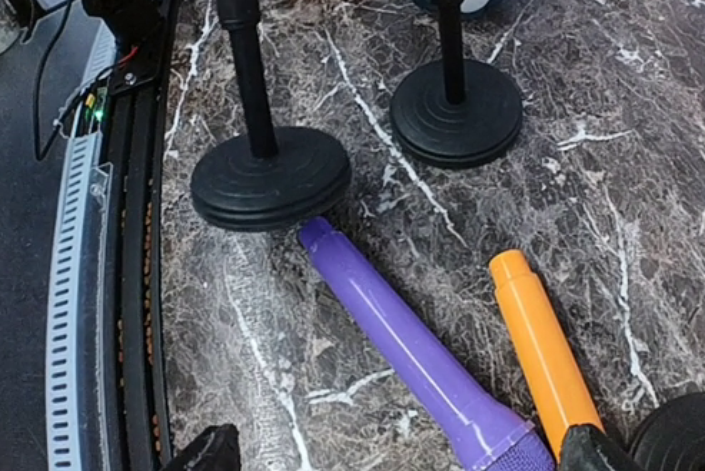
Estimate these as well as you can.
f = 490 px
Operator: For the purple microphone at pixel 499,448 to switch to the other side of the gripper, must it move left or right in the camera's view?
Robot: Left.
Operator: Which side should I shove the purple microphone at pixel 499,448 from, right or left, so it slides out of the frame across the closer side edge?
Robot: Left.
